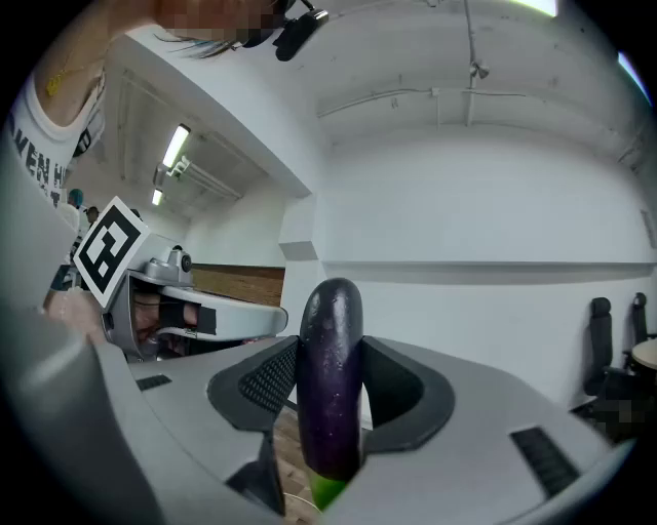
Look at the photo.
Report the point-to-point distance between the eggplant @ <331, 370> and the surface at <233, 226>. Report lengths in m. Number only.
3.34
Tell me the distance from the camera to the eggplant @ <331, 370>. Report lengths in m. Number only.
0.08
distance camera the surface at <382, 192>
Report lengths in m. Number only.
1.37
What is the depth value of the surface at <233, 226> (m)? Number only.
2.71
